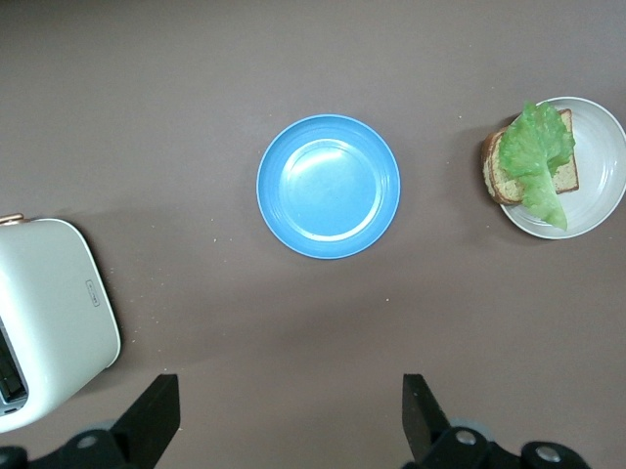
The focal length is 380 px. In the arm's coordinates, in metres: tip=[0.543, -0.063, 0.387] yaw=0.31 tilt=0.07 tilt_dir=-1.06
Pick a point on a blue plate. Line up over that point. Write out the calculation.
Blue plate: at (329, 175)
Going straight down, the gripper lands at: (305, 241)
Offset right in the picture ≈ 0.035 m
Offset up in the picture ≈ 0.093 m
Picture right, in the arm's axes = (cos(yaw), sin(yaw)) = (cos(0.31), sin(0.31)) = (0.952, 0.305)
Picture up, in the arm's axes = (-sin(yaw), cos(yaw)) = (-0.305, 0.952)
Move = offset right × picture right + offset up × picture up = 0.035 × (0.952, 0.305) + 0.093 × (-0.305, 0.952) = (0.005, 0.099) m
Target = tip + move = (0.543, -0.063) + (0.005, 0.099) = (0.548, 0.036) m
Distance to move = √(0.005² + 0.099²) = 0.099 m
Lined up to begin with (within 0.02 m)? 0.099 ≥ 0.02, so no
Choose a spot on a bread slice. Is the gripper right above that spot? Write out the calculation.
Bread slice: at (505, 191)
Going straight down, the gripper lands at: (305, 241)
Offset right in the picture ≈ 0.269 m
Offset up in the picture ≈ 0.067 m
Picture right, in the arm's axes = (cos(yaw), sin(yaw)) = (cos(0.31), sin(0.31)) = (0.952, 0.305)
Picture up, in the arm's axes = (-sin(yaw), cos(yaw)) = (-0.305, 0.952)
Move = offset right × picture right + offset up × picture up = 0.269 × (0.952, 0.305) + 0.067 × (-0.305, 0.952) = (0.236, 0.146) m
Target = tip + move = (0.543, -0.063) + (0.236, 0.146) = (0.779, 0.083) m
Distance to move = √(0.236² + 0.146²) = 0.278 m
Lined up (within 0.02 m)? 0.278 ≥ 0.02, so no
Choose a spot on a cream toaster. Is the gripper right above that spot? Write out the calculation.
Cream toaster: at (60, 337)
Going straight down, the gripper lands at: (305, 241)
Offset right in the picture ≈ -0.282 m
Offset up in the picture ≈ -0.086 m
Picture right, in the arm's axes = (cos(yaw), sin(yaw)) = (cos(0.31), sin(0.31)) = (0.952, 0.305)
Picture up, in the arm's axes = (-sin(yaw), cos(yaw)) = (-0.305, 0.952)
Move = offset right × picture right + offset up × picture up = -0.282 × (0.952, 0.305) + (-0.086) × (-0.305, 0.952) = (-0.242, -0.168) m
Target = tip + move = (0.543, -0.063) + (-0.242, -0.168) = (0.301, -0.231) m
Distance to move = √((-0.242)² + (-0.168)²) = 0.295 m
Lined up (within 0.02 m)? 0.295 ≥ 0.02, so no
